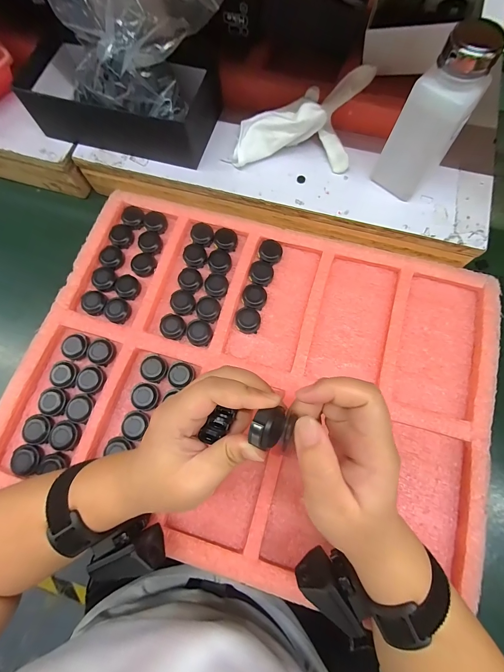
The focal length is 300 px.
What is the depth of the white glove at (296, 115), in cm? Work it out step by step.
Edges: (232, 163), (375, 67)
Real size ≈ 19.5 cm
Size in pixels = √((375 − 232)² + (163 − 67)²) = 172 px
Depth = focal length × real size ÷ size in pixels = 300 × 19.5 ÷ 172 = 34.0 cm
